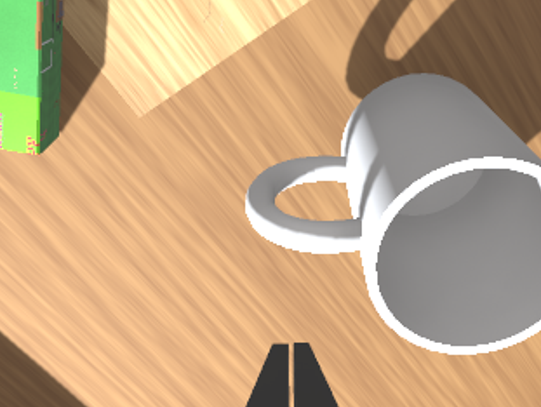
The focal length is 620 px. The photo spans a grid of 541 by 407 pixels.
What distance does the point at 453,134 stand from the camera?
0.177 metres

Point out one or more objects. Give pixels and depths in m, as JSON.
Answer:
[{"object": "mug", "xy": [454, 233], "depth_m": 0.244}]

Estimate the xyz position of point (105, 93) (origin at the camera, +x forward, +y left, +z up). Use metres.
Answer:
(0.252, 0.065, 0.044)

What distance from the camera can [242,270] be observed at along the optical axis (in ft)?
0.936

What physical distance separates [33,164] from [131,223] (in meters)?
0.046

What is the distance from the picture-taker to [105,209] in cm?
27.4

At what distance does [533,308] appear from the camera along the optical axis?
18.6 cm

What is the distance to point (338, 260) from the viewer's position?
0.924 ft

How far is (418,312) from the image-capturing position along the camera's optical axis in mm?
197

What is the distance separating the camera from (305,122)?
25.4 centimetres

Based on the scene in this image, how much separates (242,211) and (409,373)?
4.80 inches

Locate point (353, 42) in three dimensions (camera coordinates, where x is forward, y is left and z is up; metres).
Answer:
(0.239, -0.033, 0.063)

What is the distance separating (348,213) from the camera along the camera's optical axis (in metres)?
0.271
